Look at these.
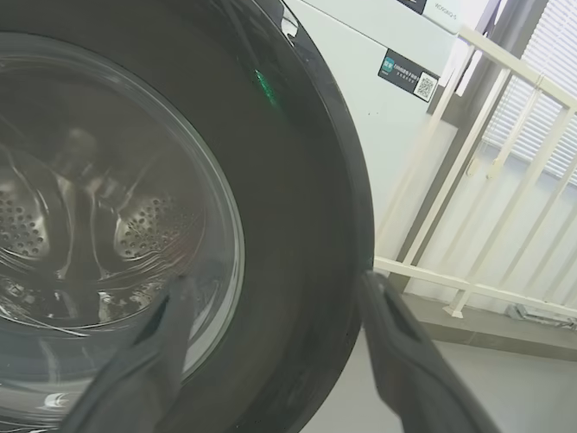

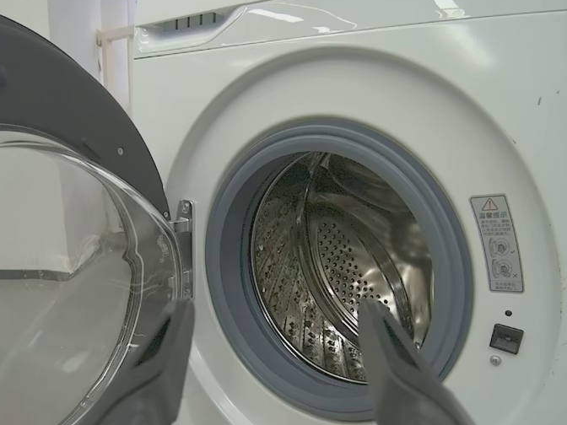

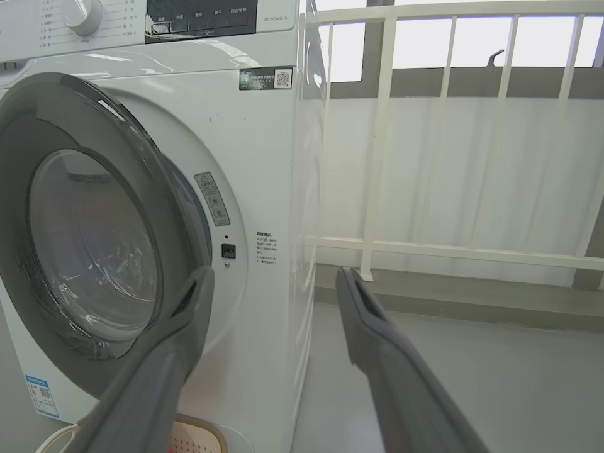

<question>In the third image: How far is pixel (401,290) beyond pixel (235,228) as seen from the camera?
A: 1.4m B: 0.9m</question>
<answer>B</answer>
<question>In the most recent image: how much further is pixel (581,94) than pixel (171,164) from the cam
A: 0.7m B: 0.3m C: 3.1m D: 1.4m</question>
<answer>A</answer>
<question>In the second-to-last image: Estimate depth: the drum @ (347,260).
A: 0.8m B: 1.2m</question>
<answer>A</answer>
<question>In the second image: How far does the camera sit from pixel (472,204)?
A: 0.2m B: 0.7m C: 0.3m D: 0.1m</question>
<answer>C</answer>
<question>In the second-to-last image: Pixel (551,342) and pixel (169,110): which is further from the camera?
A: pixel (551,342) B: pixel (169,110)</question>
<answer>B</answer>
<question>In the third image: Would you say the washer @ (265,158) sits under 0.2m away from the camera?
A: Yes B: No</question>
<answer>B</answer>
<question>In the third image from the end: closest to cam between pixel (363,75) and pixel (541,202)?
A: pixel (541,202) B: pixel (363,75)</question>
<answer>B</answer>
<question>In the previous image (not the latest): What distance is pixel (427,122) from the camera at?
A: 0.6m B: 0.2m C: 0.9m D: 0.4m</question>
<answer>D</answer>
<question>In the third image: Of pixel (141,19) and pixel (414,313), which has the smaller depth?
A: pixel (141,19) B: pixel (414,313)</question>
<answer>A</answer>
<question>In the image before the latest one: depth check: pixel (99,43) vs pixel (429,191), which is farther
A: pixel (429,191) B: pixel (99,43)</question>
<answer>B</answer>
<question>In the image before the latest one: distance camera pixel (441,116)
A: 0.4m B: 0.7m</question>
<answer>A</answer>
